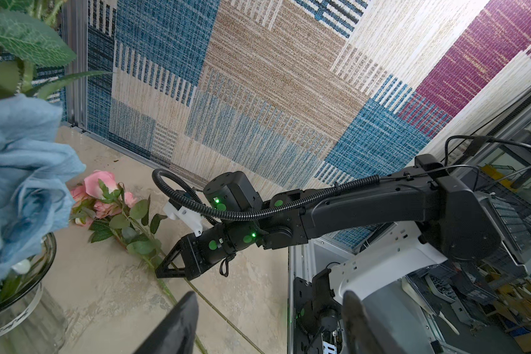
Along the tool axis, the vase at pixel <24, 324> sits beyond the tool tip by 63 mm.
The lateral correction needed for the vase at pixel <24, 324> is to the left.
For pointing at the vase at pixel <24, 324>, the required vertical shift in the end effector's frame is down.
